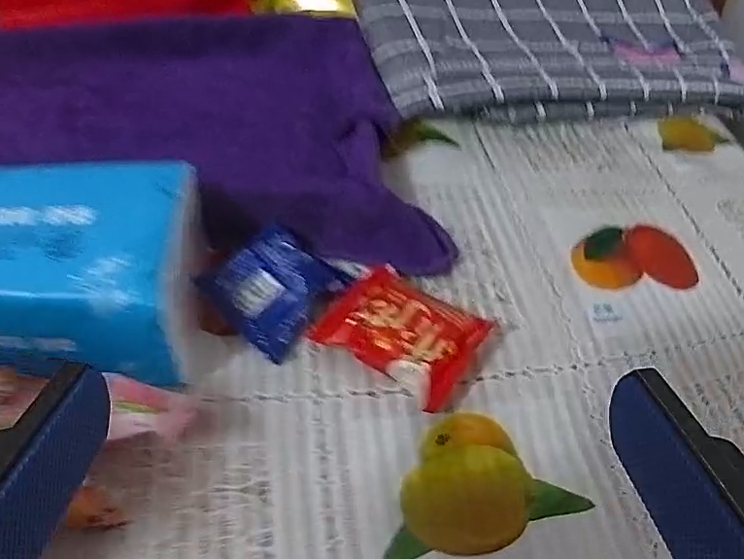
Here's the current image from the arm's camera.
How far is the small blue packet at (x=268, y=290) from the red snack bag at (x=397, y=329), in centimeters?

roughly 6.1 cm

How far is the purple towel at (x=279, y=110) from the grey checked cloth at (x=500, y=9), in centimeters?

roughly 19.8 cm

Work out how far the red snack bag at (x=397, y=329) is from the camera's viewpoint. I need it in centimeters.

roughly 25.3 cm

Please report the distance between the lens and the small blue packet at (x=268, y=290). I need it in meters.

roughly 0.267 m

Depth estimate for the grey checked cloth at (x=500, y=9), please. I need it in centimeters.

roughly 45.5 cm

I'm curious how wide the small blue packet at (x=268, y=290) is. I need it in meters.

roughly 0.046 m

